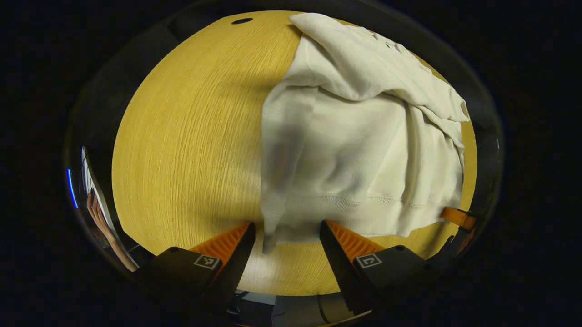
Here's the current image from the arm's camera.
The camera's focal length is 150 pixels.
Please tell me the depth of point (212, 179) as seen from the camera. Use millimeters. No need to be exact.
147 mm
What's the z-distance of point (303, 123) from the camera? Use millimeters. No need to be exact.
128 mm
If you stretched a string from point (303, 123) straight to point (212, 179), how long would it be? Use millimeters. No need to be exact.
119 mm
